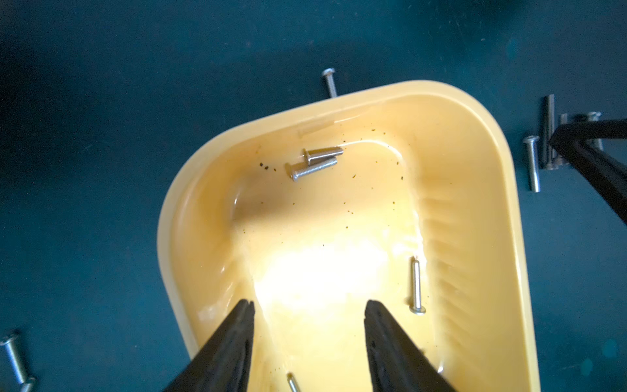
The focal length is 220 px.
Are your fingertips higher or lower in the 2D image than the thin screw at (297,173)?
lower
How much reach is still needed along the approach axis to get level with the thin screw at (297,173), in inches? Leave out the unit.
3
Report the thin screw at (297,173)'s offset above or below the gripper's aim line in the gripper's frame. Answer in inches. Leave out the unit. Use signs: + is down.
-1
